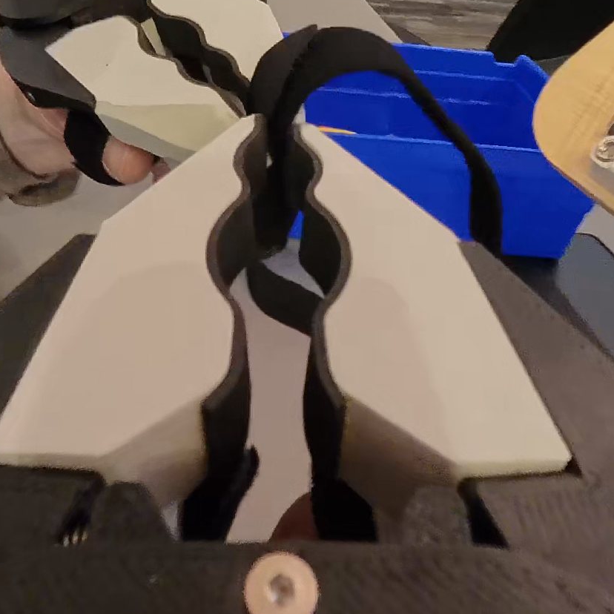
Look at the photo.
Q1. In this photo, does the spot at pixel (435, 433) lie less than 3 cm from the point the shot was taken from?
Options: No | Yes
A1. No

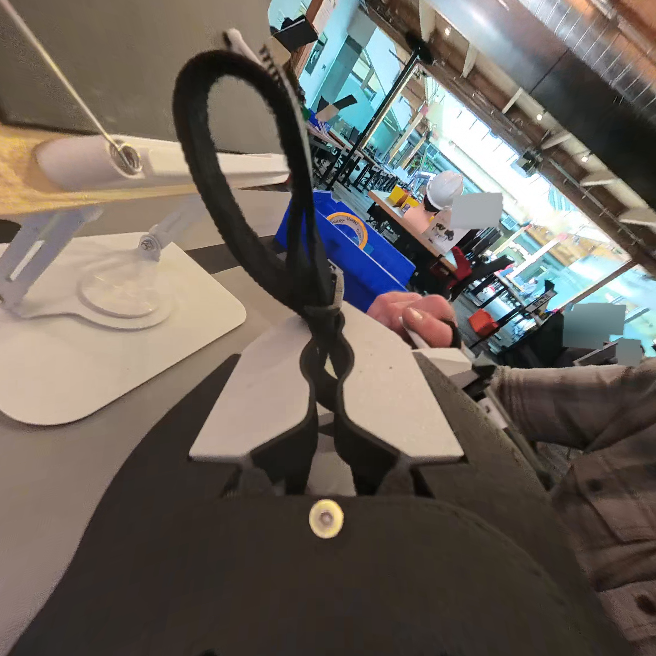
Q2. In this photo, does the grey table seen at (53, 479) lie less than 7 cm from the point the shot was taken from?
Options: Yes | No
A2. No

